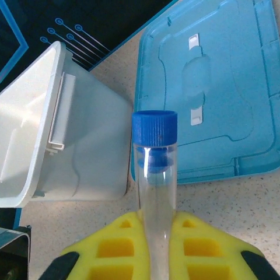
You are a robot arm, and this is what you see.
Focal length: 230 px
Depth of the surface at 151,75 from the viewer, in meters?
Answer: 0.431 m
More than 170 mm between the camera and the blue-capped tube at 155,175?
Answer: no
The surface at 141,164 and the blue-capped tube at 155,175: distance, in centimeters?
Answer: 0.6 cm
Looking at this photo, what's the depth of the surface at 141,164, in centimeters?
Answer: 8.1 cm
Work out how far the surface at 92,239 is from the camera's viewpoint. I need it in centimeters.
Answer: 7.1 cm
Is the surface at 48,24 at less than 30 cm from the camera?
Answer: no
